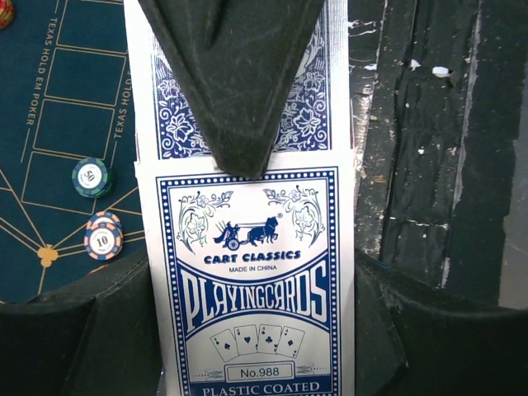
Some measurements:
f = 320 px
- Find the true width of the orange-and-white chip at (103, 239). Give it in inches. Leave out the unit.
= 1.7
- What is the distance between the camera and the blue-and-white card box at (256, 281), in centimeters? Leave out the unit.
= 10.0
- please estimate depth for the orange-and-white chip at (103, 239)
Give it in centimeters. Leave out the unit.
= 34.2
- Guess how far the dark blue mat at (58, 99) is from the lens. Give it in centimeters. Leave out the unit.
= 37.2
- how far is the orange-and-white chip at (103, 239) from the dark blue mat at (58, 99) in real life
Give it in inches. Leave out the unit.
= 6.9
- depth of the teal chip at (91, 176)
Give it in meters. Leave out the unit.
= 0.341
